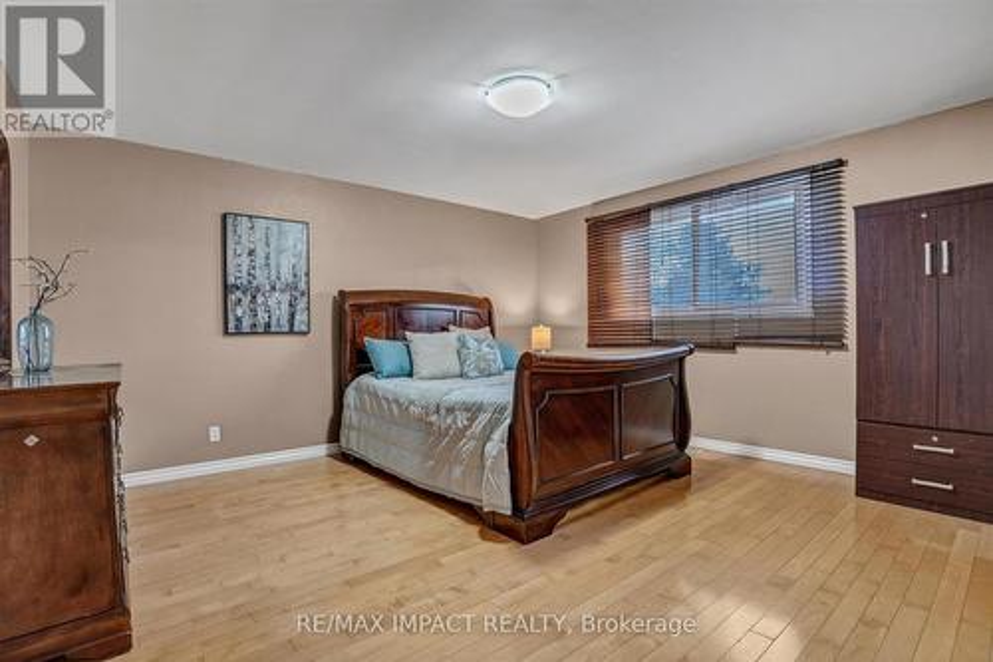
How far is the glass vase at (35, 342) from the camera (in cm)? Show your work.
Edges: (35, 312), (35, 372)
Actual span ~ 24.7 cm
Span in the image = 372 - 312 = 60 px
Focal length ~ 490 px
Depth = focal length * actual span / span in the image = 490 * 24.7 / 60 = 201.7 cm
